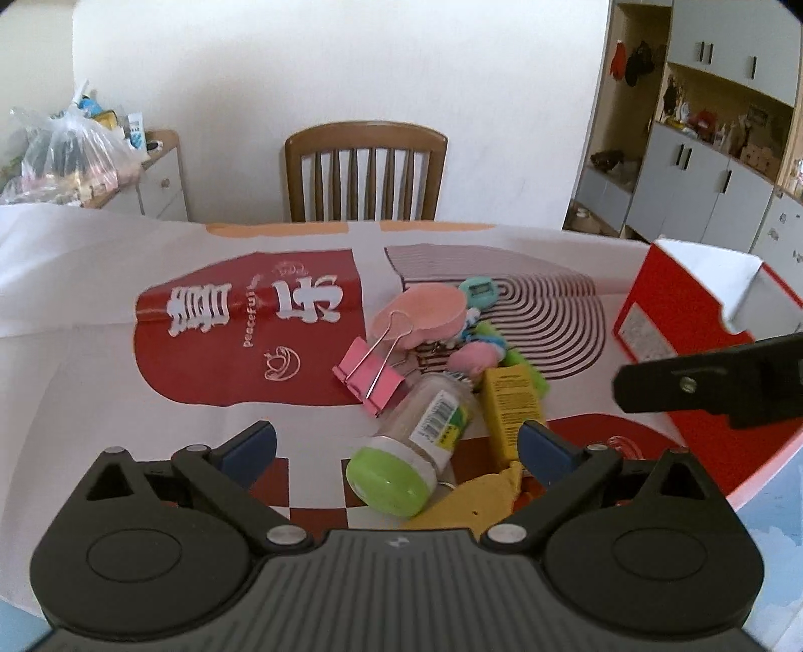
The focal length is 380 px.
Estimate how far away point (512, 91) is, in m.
0.914
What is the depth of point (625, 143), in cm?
229.7
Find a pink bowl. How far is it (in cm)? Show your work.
Position in the image: (427, 316)
Edge pixels: (369, 327), (466, 303)
Size in pixels = √((466 − 369)² + (327 − 303)²) = 100 px
Physical size ≈ 7.7 cm
Depth = focal length × physical size ÷ size in pixels = 380 × 7.7 ÷ 100 = 29.3 cm
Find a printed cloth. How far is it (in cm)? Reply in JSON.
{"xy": [201, 351], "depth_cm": 27.1}
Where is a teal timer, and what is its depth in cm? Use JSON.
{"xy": [480, 291], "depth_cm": 32.9}
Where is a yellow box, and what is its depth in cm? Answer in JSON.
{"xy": [510, 406], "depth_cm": 22.2}
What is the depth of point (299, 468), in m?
0.208
